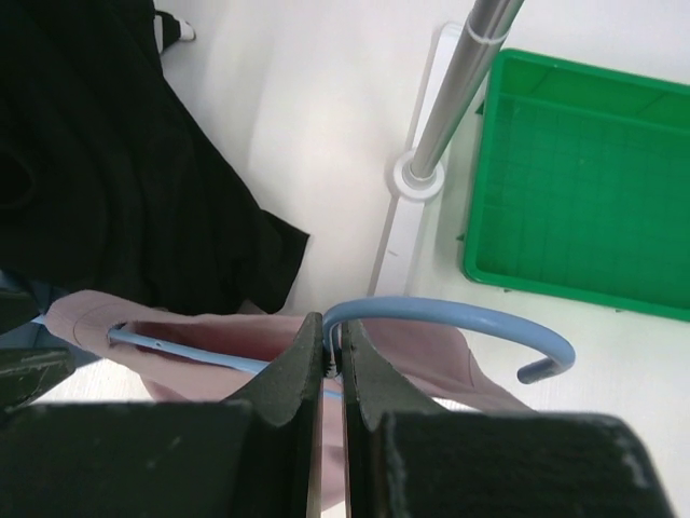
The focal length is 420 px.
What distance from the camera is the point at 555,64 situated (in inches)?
17.07

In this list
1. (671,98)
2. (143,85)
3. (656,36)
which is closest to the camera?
(143,85)

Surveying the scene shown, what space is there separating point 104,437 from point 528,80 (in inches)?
20.70

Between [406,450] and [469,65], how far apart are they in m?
0.255

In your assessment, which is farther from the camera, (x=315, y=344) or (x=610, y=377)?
(x=610, y=377)

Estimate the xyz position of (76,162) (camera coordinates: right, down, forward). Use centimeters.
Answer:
(-22.7, -8.5, 35.3)

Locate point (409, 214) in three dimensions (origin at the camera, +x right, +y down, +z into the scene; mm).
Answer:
(68, -51, 448)

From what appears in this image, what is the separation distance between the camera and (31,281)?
1.269 ft

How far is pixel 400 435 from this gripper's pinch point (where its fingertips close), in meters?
0.116

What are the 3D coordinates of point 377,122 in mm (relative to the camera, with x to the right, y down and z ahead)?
(38, -160, 481)

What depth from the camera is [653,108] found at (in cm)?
46.4

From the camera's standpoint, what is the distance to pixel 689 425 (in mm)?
447

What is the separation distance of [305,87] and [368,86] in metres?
0.072

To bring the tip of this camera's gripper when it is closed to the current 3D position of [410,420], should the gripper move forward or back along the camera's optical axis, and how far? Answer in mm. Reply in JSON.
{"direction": "back", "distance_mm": 115}

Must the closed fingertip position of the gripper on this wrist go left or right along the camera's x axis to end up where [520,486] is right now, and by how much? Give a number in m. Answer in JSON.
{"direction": "right", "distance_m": 0.017}

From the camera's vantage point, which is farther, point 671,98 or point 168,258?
point 671,98

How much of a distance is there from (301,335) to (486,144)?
364mm

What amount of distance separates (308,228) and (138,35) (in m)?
0.231

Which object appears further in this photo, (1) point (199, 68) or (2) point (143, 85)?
(1) point (199, 68)

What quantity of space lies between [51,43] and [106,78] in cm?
4.4

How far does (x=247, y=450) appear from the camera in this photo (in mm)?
32

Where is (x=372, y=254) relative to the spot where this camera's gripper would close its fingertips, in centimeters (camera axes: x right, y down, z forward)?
(3.4, -2.9, 31.1)

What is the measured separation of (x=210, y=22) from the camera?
1.612 feet

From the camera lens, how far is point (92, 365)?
16.98 inches

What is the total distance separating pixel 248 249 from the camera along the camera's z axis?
0.401 metres

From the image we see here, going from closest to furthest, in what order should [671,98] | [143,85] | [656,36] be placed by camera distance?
[143,85] → [671,98] → [656,36]

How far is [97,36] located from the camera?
30.9cm
